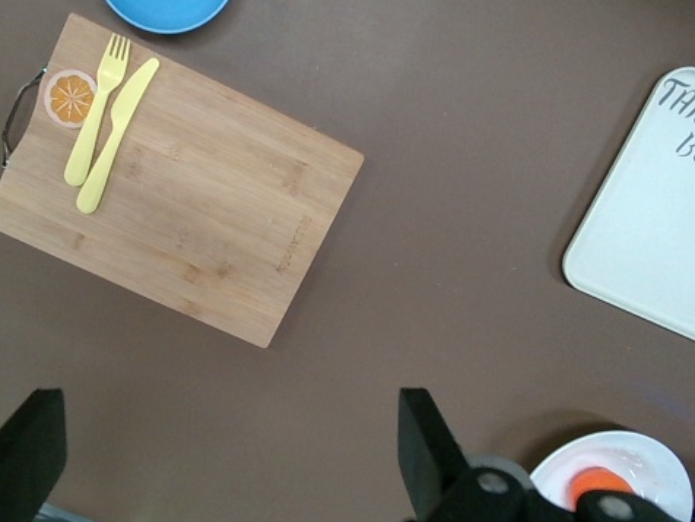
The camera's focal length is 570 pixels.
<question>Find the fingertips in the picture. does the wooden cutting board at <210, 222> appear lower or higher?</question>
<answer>higher</answer>
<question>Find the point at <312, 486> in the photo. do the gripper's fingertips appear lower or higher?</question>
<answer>higher</answer>
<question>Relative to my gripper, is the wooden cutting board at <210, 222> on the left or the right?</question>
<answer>left</answer>
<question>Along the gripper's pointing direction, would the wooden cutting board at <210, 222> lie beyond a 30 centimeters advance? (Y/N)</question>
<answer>Y</answer>
